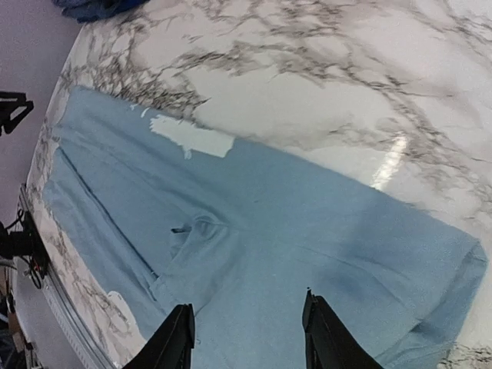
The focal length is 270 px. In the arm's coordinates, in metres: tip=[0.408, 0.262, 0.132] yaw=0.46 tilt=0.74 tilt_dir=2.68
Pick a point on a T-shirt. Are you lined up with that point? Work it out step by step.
T-shirt: pixel (269, 223)
Spot straight below the gripper: (313, 263)
Offset right in the picture ≈ -0.036 m
Offset up in the picture ≈ 0.033 m
Picture right, in the arm's axes = (cos(yaw), sin(yaw)) = (cos(0.46), sin(0.46)) = (0.896, 0.444)
Picture up, in the arm's axes = (-sin(yaw), cos(yaw)) = (-0.444, 0.896)
Move = offset right × picture right + offset up × picture up = -0.036 × (0.896, 0.444) + 0.033 × (-0.444, 0.896) = (-0.047, 0.014) m
Target = tip + move = (0.408, 0.262) + (-0.047, 0.014) = (0.361, 0.276) m
Distance to move = √((-0.047)² + 0.014²) = 0.049 m
Lined up (within 0.02 m)? 0.049 ≥ 0.02, so no
